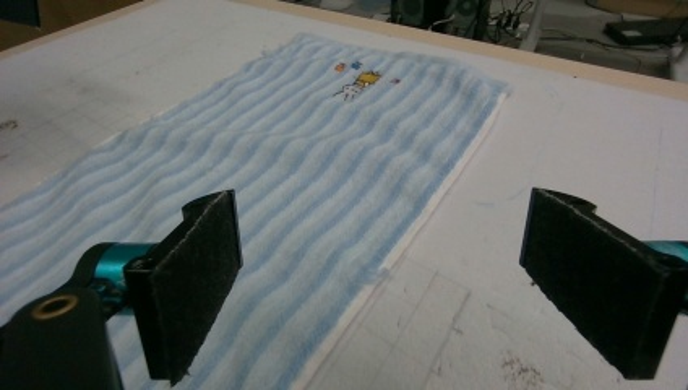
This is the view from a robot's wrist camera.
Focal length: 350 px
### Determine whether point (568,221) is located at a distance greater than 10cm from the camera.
No.

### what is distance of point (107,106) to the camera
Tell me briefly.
About 34.4cm from the camera.

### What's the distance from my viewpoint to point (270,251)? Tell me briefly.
Roughly 21.3cm.

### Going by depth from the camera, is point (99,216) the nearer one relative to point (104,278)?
No.

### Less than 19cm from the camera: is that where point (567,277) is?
Yes.

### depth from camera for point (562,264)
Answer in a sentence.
I'd say 8.2cm.

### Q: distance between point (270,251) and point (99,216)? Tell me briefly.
About 12.7cm apart.

